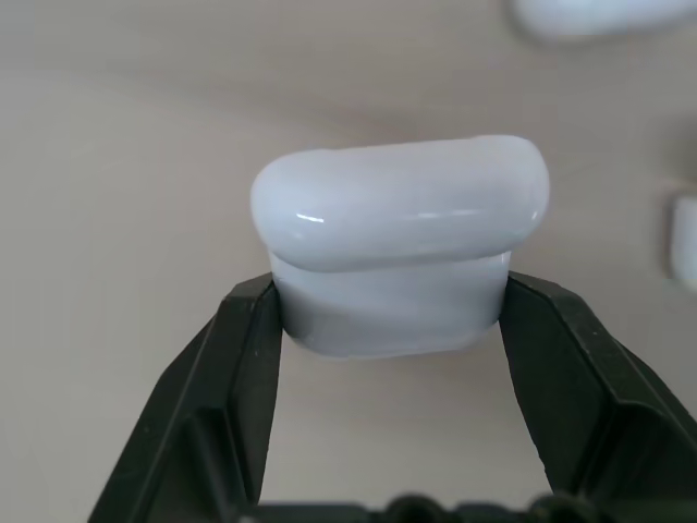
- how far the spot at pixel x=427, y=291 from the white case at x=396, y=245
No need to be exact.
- About 16 mm apart.
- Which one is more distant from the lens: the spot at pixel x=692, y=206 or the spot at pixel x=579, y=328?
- I'd go with the spot at pixel x=692, y=206.
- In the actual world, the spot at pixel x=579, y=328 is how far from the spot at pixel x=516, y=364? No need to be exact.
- Somewhere around 18 mm.
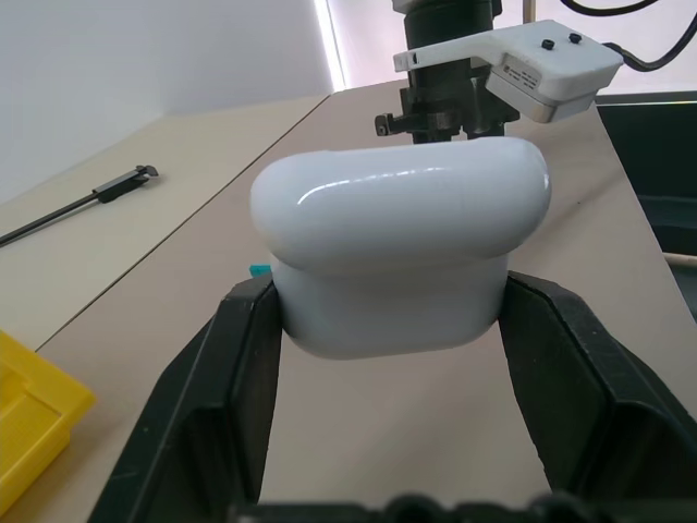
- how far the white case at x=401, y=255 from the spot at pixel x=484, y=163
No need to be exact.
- About 21 mm apart.
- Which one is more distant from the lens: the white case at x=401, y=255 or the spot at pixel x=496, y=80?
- I'd go with the spot at pixel x=496, y=80.
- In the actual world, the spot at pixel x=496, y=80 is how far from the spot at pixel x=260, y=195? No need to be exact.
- Somewhere around 173 mm.
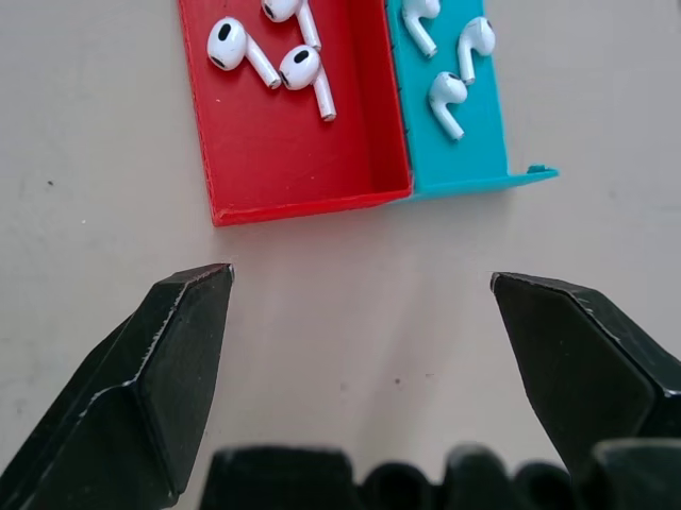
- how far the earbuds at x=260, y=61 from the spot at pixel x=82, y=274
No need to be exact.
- About 104 mm apart.
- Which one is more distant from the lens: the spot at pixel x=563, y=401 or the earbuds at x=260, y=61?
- I'd go with the earbuds at x=260, y=61.
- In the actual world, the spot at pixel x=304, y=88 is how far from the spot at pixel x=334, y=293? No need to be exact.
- Somewhere around 87 mm.
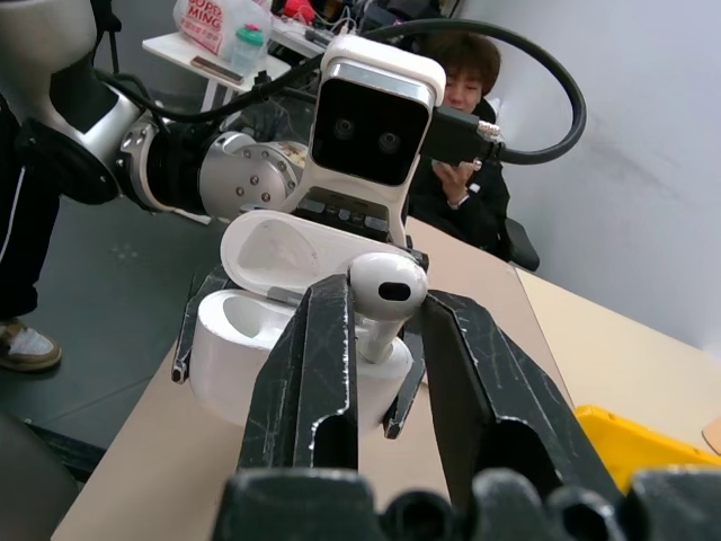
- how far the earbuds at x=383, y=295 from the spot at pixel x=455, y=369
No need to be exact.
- About 32 mm apart.
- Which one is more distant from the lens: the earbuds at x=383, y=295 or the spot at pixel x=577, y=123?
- I'd go with the spot at pixel x=577, y=123.
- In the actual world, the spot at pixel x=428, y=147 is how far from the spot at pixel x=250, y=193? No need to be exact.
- Somewhere around 129 mm.
